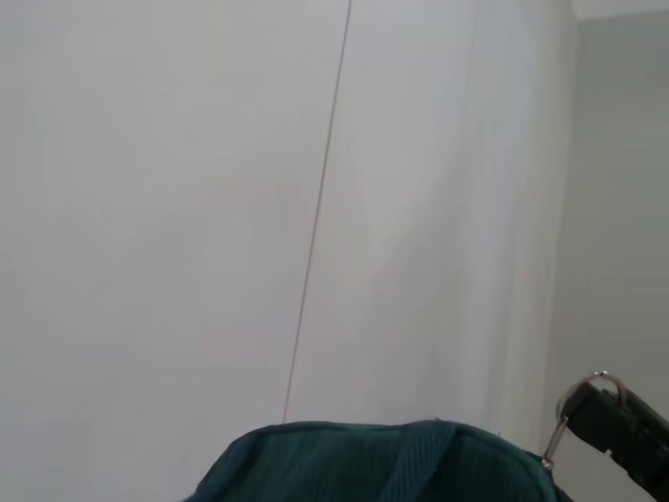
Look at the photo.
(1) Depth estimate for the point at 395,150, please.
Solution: Looks like 79.7 centimeters.
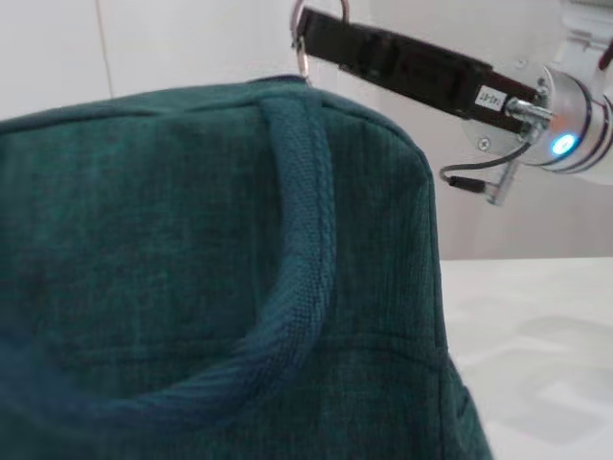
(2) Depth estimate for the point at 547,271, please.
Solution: Looks like 64.1 centimeters.
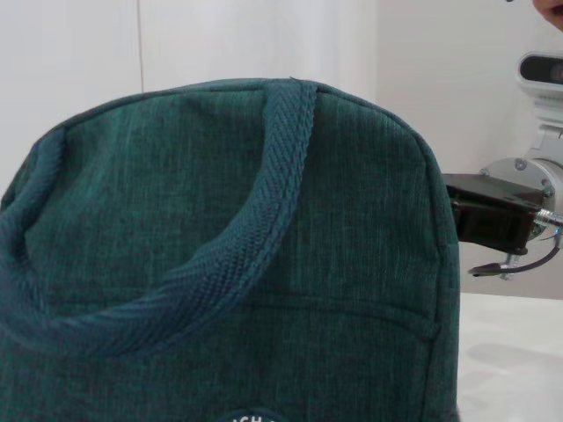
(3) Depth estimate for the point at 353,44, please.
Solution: Looks like 129.9 centimeters.
